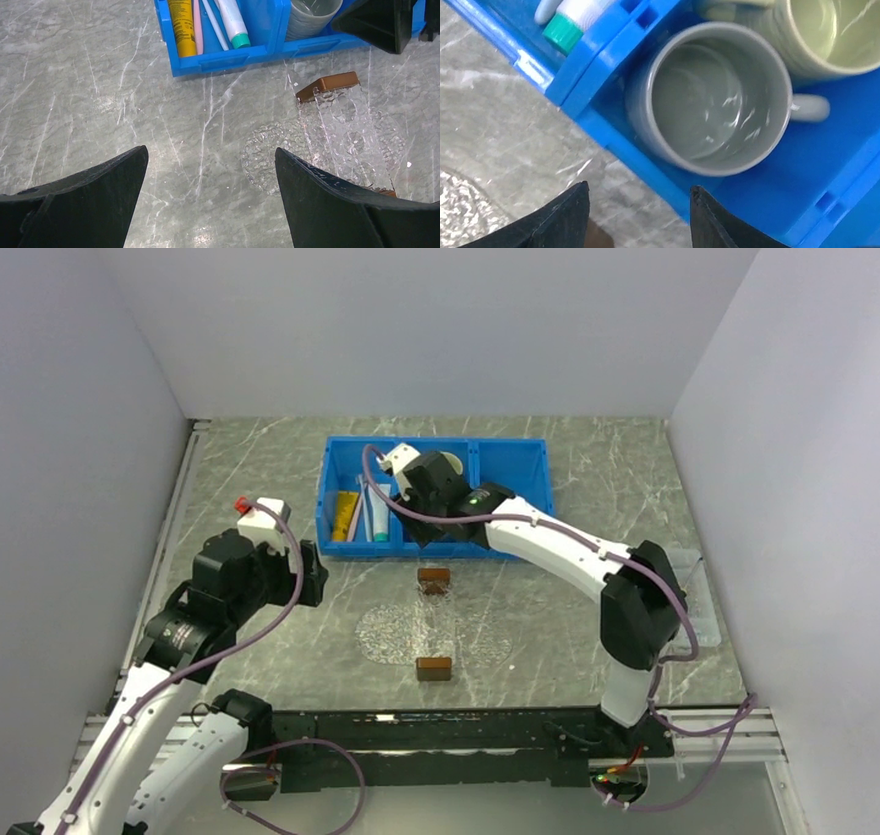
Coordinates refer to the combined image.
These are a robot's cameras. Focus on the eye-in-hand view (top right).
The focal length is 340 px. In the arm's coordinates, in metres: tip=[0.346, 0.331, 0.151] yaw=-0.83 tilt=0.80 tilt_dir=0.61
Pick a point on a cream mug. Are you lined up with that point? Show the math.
Cream mug: pixel (846, 8)
Where the gripper would land, going straight down: (626, 165)
Error right in the picture ≈ 0.173 m
Error up in the picture ≈ 0.118 m
Picture right, in the arm's axes = (cos(yaw), sin(yaw)) = (cos(-0.83), sin(-0.83)) = (0.675, -0.738)
Picture up, in the arm's axes = (-sin(yaw), cos(yaw)) = (0.738, 0.675)
Move = error right * picture right + error up * picture up = 0.173 * (0.675, -0.738) + 0.118 * (0.738, 0.675) = (0.204, -0.048) m
Target = tip + move = (0.346, 0.331) + (0.204, -0.048) = (0.550, 0.283) m
Distance to move = sqrt(0.204^2 + (-0.048)^2) = 0.210 m
Lined up (within 0.02 m)? 0.210 >= 0.02, so no
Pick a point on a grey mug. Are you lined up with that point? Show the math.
Grey mug: pixel (708, 99)
Where the gripper would land, going straight down: (626, 165)
Error right in the picture ≈ 0.074 m
Error up in the picture ≈ 0.049 m
Picture right, in the arm's axes = (cos(yaw), sin(yaw)) = (cos(-0.83), sin(-0.83)) = (0.675, -0.738)
Picture up, in the arm's axes = (-sin(yaw), cos(yaw)) = (0.738, 0.675)
Move = error right * picture right + error up * picture up = 0.074 * (0.675, -0.738) + 0.049 * (0.738, 0.675) = (0.086, -0.022) m
Target = tip + move = (0.346, 0.331) + (0.086, -0.022) = (0.432, 0.309) m
Distance to move = sqrt(0.086^2 + (-0.022)^2) = 0.089 m
Lined up (within 0.02 m)? 0.089 >= 0.02, so no
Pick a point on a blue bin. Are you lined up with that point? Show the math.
Blue bin: pixel (862, 174)
Where the gripper would land, going straight down: (626, 165)
Error right in the picture ≈ 0.132 m
Error up in the picture ≈ 0.000 m
Picture right, in the arm's axes = (cos(yaw), sin(yaw)) = (cos(-0.83), sin(-0.83)) = (0.675, -0.738)
Picture up, in the arm's axes = (-sin(yaw), cos(yaw)) = (0.738, 0.675)
Move = error right * picture right + error up * picture up = 0.132 * (0.675, -0.738) + 0.000 * (0.738, 0.675) = (0.089, -0.097) m
Target = tip + move = (0.346, 0.331) + (0.089, -0.097) = (0.435, 0.234) m
Distance to move = sqrt(0.089^2 + (-0.097)^2) = 0.132 m
Lined up (within 0.02 m)? 0.132 >= 0.02, so no
